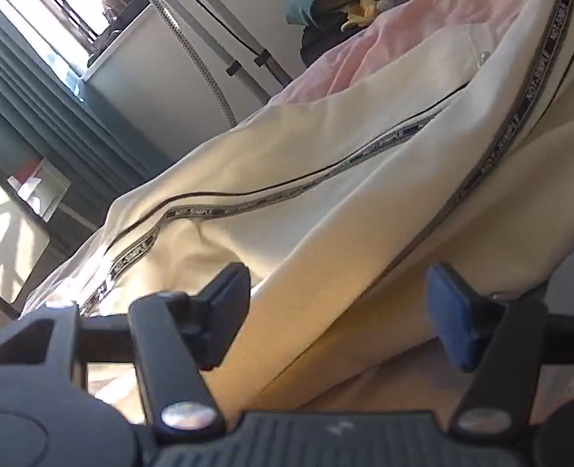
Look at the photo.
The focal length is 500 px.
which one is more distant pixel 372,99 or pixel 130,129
Pixel 130,129.

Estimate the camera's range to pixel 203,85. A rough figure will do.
1.7 m.

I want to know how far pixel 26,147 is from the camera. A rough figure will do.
1.9 m.

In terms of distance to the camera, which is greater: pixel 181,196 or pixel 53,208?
Pixel 53,208.

